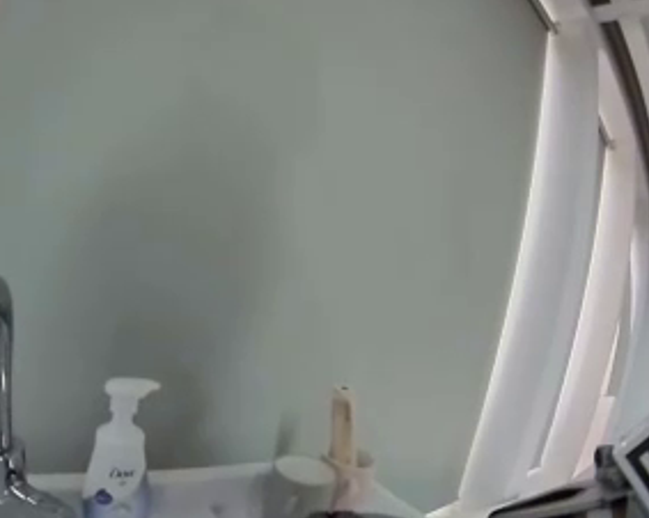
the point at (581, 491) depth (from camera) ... 207mm
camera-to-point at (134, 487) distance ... 247mm
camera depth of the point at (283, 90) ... 610mm
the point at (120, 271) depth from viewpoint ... 448mm
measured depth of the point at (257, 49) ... 581mm
